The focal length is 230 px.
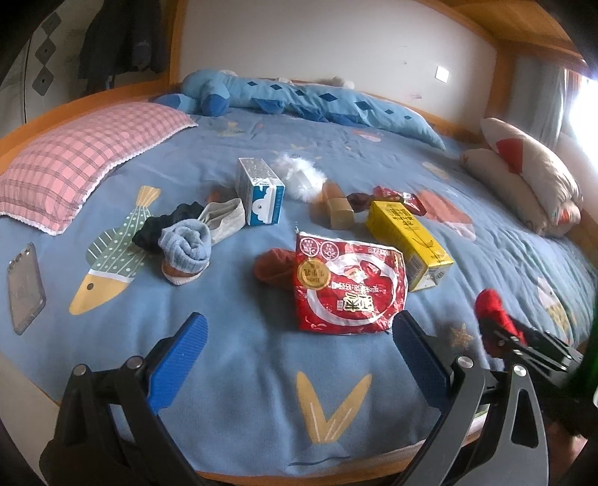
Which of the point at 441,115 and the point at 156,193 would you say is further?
the point at 441,115

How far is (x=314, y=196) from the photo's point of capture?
1.068 feet

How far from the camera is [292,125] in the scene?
802mm

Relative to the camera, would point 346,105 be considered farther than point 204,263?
Yes

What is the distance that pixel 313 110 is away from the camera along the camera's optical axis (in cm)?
92.1

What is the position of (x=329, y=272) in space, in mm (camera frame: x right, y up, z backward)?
(23, -18, -179)

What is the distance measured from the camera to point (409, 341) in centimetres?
9.0

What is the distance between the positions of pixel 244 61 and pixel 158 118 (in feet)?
2.457

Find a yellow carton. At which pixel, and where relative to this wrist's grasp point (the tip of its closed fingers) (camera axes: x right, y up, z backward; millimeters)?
(407,243), offset (113, 41, -93)

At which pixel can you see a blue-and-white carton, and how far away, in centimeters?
[259,192], 24.0 centimeters

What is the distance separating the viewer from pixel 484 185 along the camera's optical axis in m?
0.704

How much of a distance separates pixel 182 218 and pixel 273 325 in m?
0.133

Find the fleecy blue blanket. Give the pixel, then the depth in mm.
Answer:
[243, 374], 149 mm

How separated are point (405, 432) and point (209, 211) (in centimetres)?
28.0

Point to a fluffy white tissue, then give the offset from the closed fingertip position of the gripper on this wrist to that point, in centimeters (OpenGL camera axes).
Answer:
[301,175], offset (0.2, 14.5, -20.0)

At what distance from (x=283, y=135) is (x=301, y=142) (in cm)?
10.2

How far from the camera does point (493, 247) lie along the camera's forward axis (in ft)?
1.073

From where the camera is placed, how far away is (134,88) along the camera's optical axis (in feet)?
1.985

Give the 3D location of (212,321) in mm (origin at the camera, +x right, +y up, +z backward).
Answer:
(-73, -60, -175)

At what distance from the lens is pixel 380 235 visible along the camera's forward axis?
0.268 metres

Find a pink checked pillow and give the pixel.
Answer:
[78,160]

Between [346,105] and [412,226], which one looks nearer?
[412,226]
